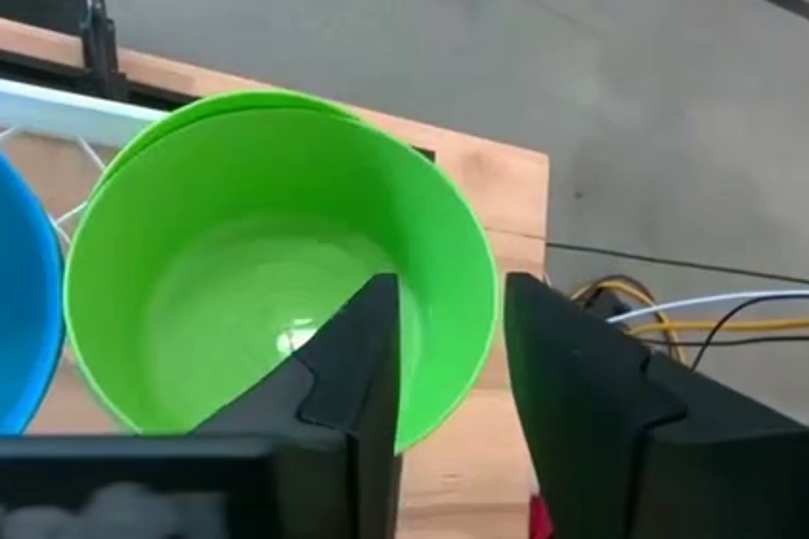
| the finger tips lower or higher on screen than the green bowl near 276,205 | lower |
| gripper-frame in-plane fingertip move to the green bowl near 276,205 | left: 6.0 cm, down: 2.6 cm |
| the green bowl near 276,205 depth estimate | 23.0 cm |
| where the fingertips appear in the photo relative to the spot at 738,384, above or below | above |
